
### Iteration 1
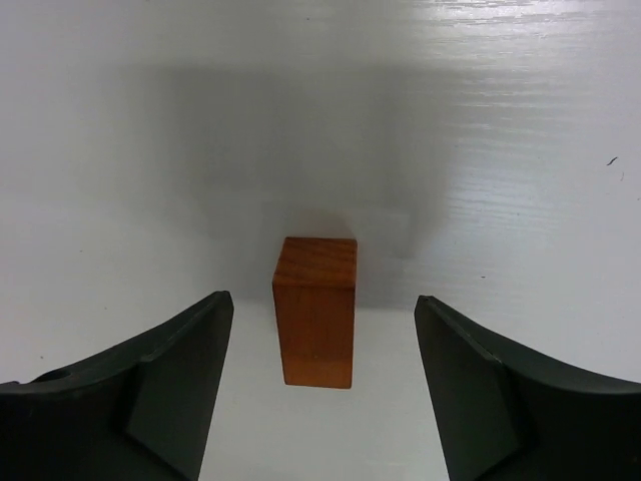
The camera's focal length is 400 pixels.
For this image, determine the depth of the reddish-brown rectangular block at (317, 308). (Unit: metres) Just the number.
0.143

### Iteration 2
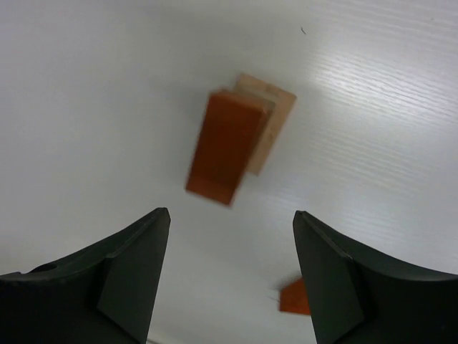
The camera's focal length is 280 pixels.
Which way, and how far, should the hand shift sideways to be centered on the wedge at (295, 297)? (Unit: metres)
0.064 right

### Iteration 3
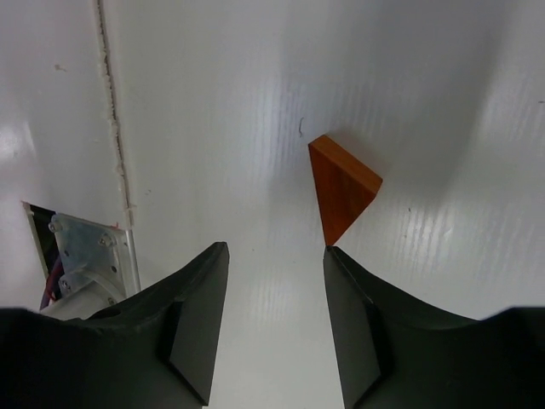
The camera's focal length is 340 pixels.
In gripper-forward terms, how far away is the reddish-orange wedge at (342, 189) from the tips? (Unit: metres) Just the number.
0.032

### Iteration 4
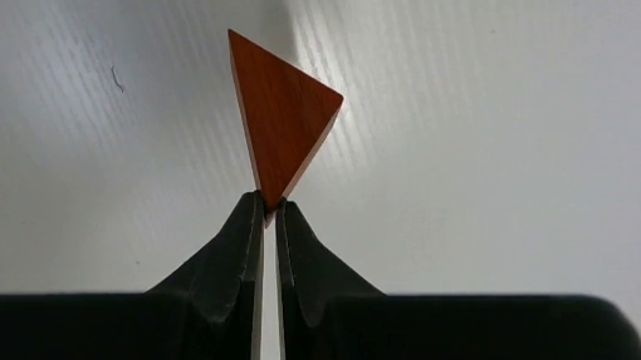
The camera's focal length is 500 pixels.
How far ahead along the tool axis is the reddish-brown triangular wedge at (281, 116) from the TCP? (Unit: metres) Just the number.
0.018

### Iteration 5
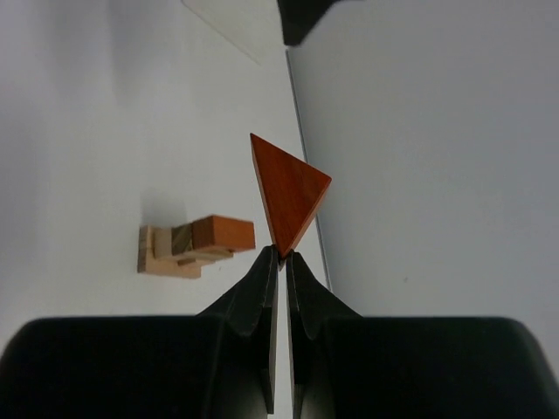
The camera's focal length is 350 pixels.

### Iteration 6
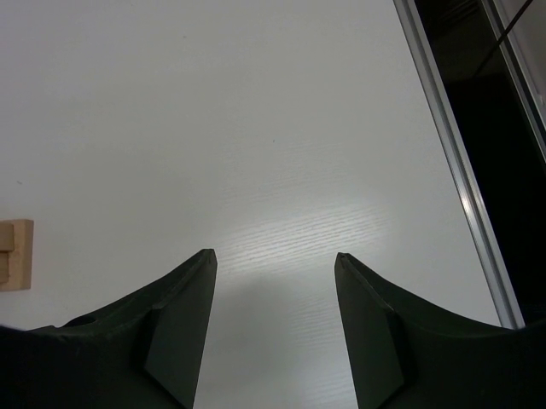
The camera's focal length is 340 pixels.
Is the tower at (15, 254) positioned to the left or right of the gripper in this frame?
left
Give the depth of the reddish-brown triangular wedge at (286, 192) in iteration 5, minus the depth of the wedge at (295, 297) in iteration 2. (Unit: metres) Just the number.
-0.137
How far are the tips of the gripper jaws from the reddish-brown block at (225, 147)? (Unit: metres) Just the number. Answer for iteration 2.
0.037
